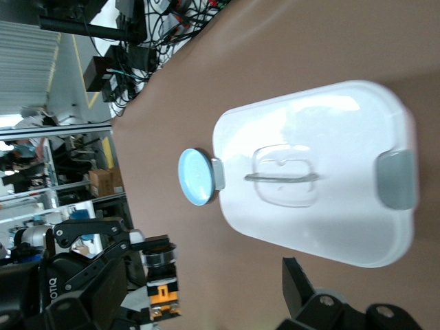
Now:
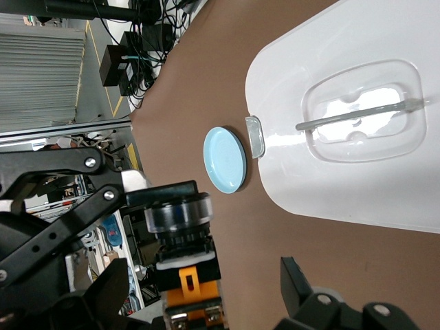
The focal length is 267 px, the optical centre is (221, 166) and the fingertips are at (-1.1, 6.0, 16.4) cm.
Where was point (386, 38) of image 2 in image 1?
[301, 131]
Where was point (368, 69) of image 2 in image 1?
[291, 147]
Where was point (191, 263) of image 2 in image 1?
[164, 283]
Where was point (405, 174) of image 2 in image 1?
[308, 218]
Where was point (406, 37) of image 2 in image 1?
[312, 134]
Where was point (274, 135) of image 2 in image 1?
[232, 176]
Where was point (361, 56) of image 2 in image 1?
[287, 138]
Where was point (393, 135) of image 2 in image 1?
[303, 193]
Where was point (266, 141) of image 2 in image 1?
[226, 179]
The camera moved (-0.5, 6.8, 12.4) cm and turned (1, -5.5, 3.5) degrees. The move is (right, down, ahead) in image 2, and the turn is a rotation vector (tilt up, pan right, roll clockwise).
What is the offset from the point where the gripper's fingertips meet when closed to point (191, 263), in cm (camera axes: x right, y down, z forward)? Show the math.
Same point in image 1: (164, 283)
Lens distortion: small, but there's too little parallax to triangulate reliably
Depth by eye ≈ 13.5 cm
Right of the camera = (x - centre x) · depth / focal length = (191 - 221) · 13.5 / 267 = -1.5 cm
Down from the camera = (y - centre y) · depth / focal length = (263 - 166) · 13.5 / 267 = 4.9 cm
Offset = (right, down, depth) - fingertips = (-1.5, 4.9, 13.5) - (-1.1, 6.0, 16.4) = (-0.4, -1.1, -2.9) cm
Between the fingers? maybe
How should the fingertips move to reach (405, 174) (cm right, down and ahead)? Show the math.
Same point in image 1: (308, 218)
Lens distortion: small
Without the rotation = (308, 218) rotated by (-1, 5.5, -3.5) degrees = (341, 218)
Disparity in x = 341 - 405 = -64 px
Pixels from centre = 341 - 221 = 120 px
Depth = (focal length · move right - pixels from centre · move ahead) / disparity = (267 · (-0.5) - 120 · 12.4) / (-64) = (-133.5 - 1488) / (-64) = -1621.5 / (-64) = 25.3 cm
Right of the camera ≈ 17.7 cm
Down from the camera ≈ 0.8 cm
Offset = (right, down, depth) - fingertips = (17.7, 0.8, 25.3) - (-1.1, 6.0, 16.4) = (18.8, -5.2, 8.9) cm
Between the fingers? no
